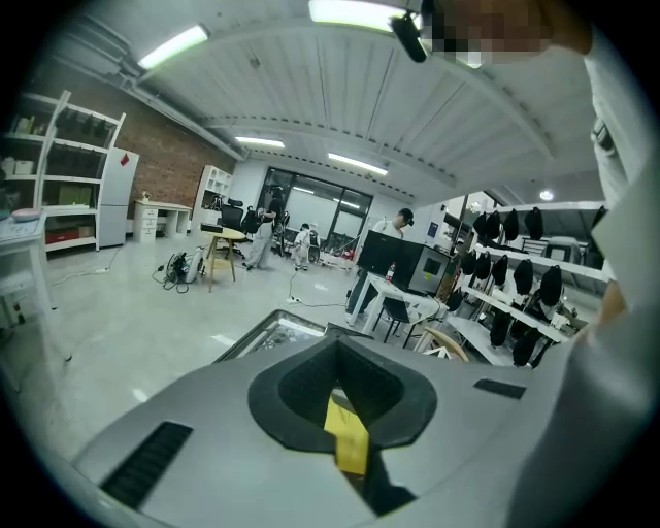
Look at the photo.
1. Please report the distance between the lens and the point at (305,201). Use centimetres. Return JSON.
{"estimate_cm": 445.5}
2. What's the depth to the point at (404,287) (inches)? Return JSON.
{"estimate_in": 55.7}
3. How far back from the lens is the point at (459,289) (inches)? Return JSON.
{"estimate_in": 52.7}
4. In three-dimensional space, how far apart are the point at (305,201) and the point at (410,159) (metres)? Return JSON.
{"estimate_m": 3.061}
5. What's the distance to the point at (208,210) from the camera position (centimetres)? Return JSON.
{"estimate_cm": 329.4}
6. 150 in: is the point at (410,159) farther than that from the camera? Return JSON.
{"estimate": false}
